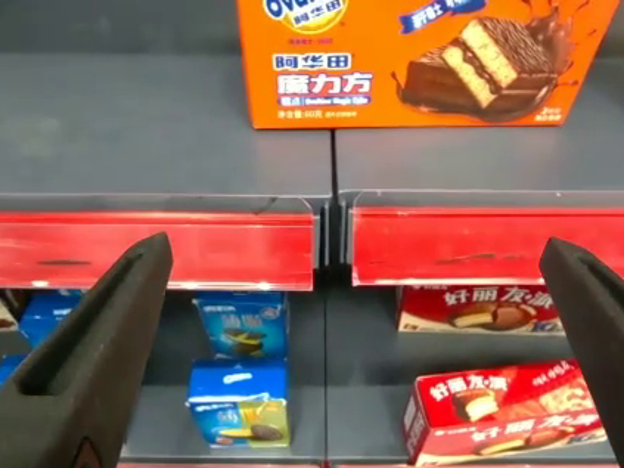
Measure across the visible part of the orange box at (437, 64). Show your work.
True size: about 17.9 cm
Endpoints: (245, 64), (589, 64)
Size in pixels = 589 - 245 = 344 px
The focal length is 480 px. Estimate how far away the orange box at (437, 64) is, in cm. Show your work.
Distance from the camera = focal length * true size / size in pixels = 480 * 17.9 / 344 = 25.0 cm
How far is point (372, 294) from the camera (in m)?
0.694
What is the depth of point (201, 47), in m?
0.333
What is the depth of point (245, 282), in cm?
25.9
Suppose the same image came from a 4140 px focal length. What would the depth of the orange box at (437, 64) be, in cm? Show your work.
Distance from the camera = focal length * true size / size in pixels = 4140 * 17.9 / 344 = 215.4 cm
